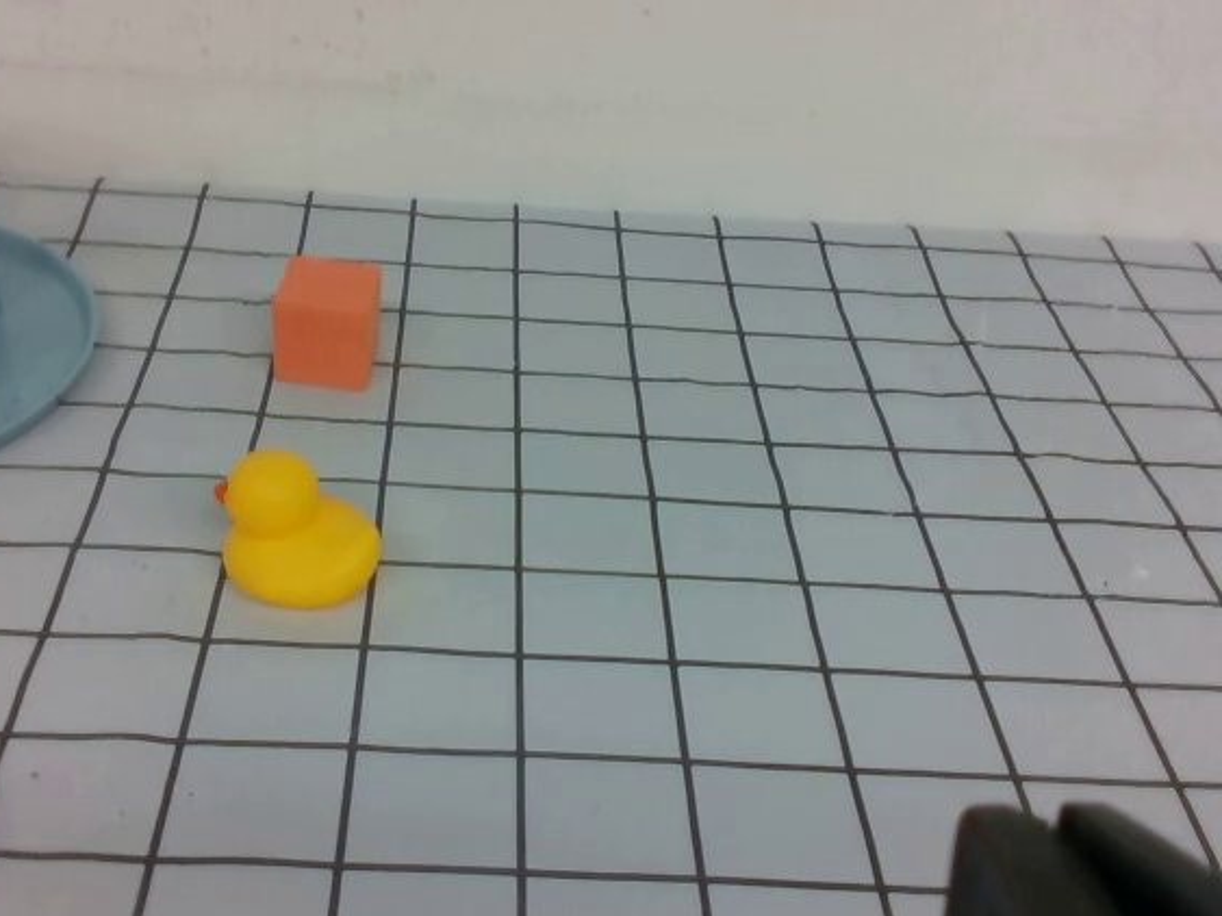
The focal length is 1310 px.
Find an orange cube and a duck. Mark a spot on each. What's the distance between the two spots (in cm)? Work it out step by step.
Orange cube: at (331, 320), depth ≈ 48.5 cm
Duck: at (294, 535), depth ≈ 40.3 cm
Offset in the image plane ≈ 8.0 cm
Depth offset = 48.5 - 40.3 = 8.2 cm
Total distance = sqrt(offset in the image plane^2 + depth offset^2) = sqrt(8.0^2 + 8.2^2) = 11.5 cm
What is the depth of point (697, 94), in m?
0.59
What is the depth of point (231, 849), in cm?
34.4
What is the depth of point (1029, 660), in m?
0.43
